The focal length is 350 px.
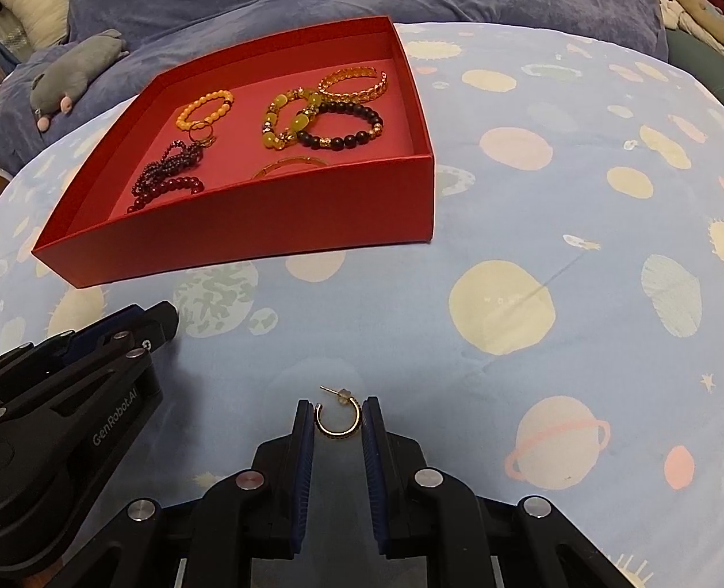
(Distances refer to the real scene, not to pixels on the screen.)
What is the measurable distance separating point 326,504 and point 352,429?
0.030 m

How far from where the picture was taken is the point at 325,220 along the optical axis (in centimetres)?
15.3

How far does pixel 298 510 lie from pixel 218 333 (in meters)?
0.109

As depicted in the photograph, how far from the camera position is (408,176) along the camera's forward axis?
0.131 meters

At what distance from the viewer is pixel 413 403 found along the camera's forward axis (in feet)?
0.420

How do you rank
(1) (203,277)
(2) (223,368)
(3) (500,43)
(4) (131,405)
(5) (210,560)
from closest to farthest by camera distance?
(5) (210,560)
(4) (131,405)
(2) (223,368)
(1) (203,277)
(3) (500,43)

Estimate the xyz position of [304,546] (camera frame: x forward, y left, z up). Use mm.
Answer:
(103, 19, -90)

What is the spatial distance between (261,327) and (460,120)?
0.616 feet

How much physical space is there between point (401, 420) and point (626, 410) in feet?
0.312

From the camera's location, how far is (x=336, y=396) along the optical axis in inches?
5.28

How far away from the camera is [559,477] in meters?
0.103

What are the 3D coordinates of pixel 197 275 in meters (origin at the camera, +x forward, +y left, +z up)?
(0.177, 0.088, 0.011)

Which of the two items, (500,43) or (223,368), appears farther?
(500,43)

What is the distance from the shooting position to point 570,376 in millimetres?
122

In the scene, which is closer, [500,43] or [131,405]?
[131,405]

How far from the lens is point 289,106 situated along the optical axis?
0.261m

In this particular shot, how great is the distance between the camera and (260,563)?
0.330 ft

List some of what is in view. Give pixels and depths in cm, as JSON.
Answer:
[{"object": "red tray", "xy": [244, 225], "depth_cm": 15.3}, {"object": "cloth", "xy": [566, 225], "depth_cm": 16.1}]
